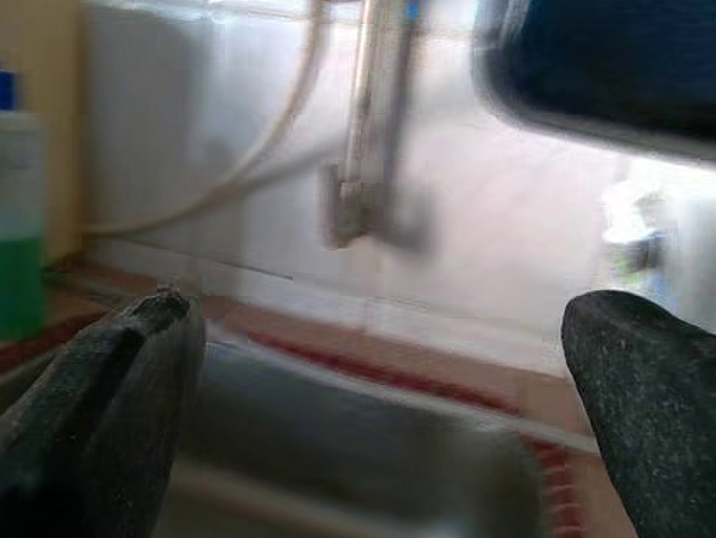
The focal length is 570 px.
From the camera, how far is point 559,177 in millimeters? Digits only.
478
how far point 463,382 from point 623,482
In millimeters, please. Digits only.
404
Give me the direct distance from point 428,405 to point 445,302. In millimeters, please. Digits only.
113
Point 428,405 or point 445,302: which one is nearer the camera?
point 428,405
